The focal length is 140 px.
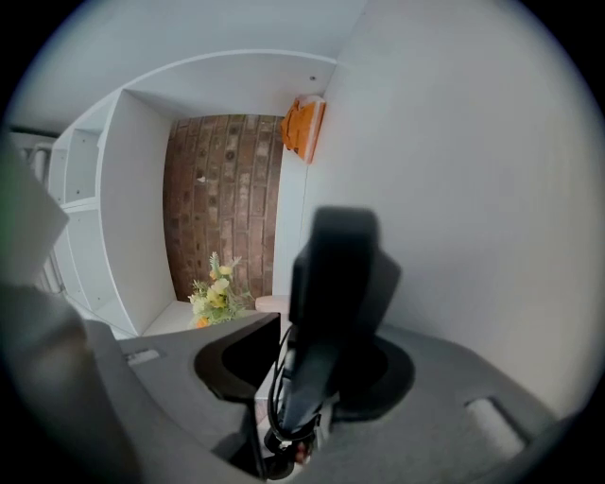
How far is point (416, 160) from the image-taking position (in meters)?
0.063

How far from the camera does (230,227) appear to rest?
507 mm

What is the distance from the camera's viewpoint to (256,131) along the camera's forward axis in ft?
1.440

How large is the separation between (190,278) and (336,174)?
69.0 centimetres

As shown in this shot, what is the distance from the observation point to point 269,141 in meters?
0.455

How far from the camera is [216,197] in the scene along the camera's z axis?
47.2 centimetres

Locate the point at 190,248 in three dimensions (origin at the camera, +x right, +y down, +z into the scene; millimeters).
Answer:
(-467, 21, 496)

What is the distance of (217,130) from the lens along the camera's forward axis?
1.350 feet

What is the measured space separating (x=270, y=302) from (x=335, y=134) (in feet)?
1.412

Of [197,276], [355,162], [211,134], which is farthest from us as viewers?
[197,276]

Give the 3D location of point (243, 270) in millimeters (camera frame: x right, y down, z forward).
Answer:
(-249, 115, 554)

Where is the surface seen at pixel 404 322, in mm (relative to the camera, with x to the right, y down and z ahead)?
(57, 46, 66)

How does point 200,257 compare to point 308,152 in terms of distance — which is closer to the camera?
point 308,152

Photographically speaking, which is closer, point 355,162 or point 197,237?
point 355,162

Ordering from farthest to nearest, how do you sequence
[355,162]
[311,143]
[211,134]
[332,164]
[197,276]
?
[197,276], [211,134], [311,143], [332,164], [355,162]

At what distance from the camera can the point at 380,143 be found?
0.092 m

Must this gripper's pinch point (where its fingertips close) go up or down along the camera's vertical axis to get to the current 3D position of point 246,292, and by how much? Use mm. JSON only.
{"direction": "down", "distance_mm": 93}

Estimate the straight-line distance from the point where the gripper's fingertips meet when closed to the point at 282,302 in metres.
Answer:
0.329

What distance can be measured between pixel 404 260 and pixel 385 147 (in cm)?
8.3

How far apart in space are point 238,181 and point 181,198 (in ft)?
0.821

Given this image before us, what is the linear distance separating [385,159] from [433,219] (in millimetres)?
61

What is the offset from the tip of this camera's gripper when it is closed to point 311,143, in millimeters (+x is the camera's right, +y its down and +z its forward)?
(24, -279, 179)

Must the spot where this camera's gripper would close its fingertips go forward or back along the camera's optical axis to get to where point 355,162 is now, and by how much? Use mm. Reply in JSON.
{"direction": "forward", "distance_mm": 23}

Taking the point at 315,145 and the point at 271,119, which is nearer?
the point at 315,145

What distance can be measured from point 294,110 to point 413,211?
0.334m

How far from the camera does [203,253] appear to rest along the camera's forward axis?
0.511 meters

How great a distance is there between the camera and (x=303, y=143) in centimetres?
29.0
